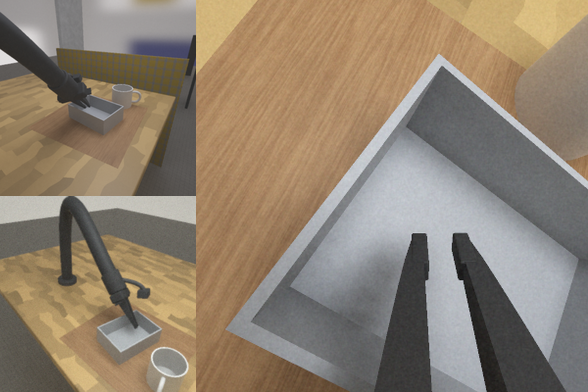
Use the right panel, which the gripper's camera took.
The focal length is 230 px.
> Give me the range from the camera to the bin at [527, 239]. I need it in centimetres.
14.4
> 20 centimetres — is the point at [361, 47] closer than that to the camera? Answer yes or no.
yes
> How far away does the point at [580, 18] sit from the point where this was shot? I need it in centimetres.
21.4
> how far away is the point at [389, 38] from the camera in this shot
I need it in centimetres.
15.3
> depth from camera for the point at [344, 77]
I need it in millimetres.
140
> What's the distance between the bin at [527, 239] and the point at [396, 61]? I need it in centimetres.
14.8
